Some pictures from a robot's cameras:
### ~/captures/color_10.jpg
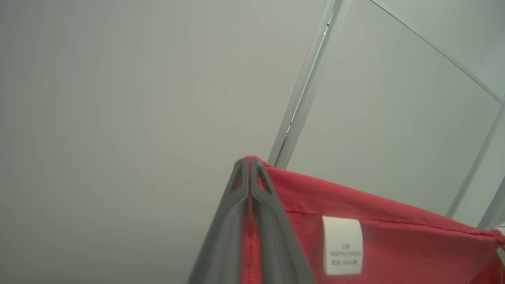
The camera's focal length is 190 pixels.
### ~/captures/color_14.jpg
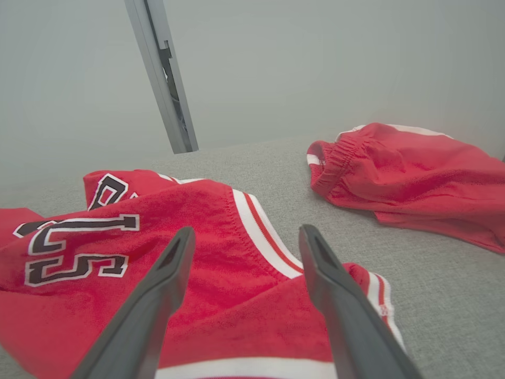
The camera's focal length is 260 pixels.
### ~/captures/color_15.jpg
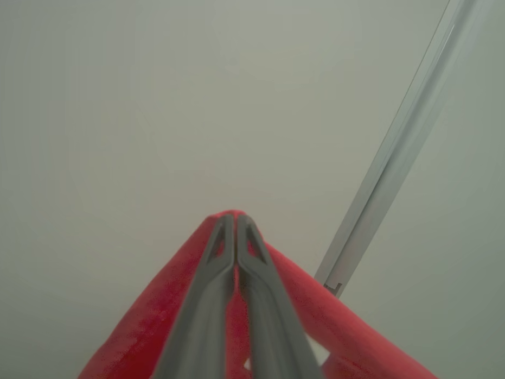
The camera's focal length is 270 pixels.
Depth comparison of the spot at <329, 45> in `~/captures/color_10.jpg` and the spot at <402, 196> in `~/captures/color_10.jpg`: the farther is the spot at <402, 196> in `~/captures/color_10.jpg`.
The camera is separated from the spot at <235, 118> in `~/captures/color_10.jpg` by 549mm.
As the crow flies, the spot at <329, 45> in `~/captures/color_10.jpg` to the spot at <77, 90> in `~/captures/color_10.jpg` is 669mm.
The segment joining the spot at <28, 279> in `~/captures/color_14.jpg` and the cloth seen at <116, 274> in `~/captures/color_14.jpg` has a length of 55mm.
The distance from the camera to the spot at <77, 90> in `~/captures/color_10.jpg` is 424mm.
